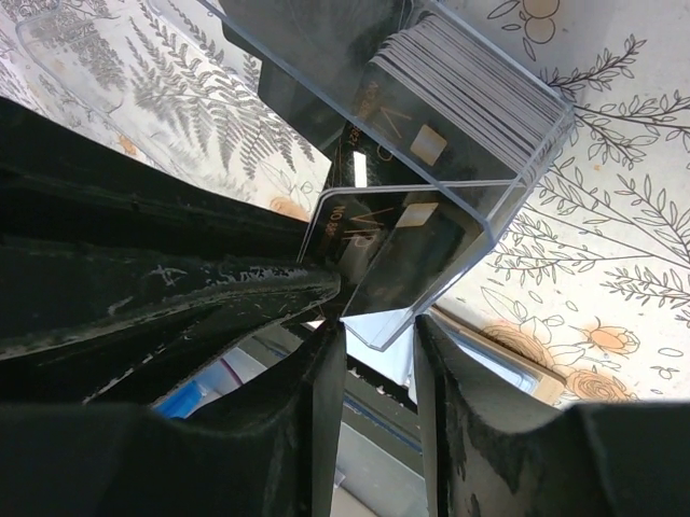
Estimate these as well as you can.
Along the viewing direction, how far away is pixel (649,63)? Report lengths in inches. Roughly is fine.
5 inches
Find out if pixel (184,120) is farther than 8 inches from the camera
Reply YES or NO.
YES
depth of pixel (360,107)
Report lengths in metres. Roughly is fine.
0.12 metres
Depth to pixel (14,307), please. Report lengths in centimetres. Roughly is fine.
7 centimetres
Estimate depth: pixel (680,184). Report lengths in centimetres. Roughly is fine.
13 centimetres
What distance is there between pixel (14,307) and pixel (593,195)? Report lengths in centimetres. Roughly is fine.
16 centimetres
